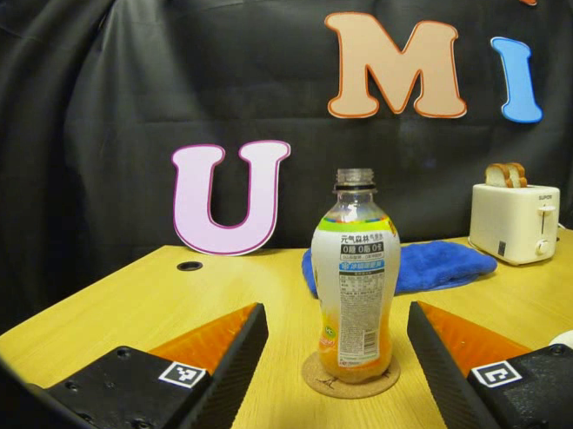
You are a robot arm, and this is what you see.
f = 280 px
Q1. The surface at 465,297 — depth? Answer in a sentence.
A1. In camera coordinates, the surface at 465,297 has a depth of 31.1 centimeters.

Q2. So how far away from us is the surface at 165,69 in this picture? Answer in a sentence.
A2. Measured from the camera, the surface at 165,69 is 57.3 centimeters away.

Q3. In terms of depth, which comes first from the camera: the surface at 440,284 or the surface at 143,136? Answer in a sentence.
A3. Between the surface at 143,136 and the surface at 440,284, the nearer to the camera turns out to be the surface at 440,284.

Q4. For this image, determine the depth of the surface at 285,17. Answer in a sentence.
A4. From the lens, the surface at 285,17 is about 53.1 centimeters away.

Q5. From this vantage point, how far off is the surface at 428,214? Answer in a sentence.
A5. The surface at 428,214 lies at roughly 61.2 centimeters from the camera.

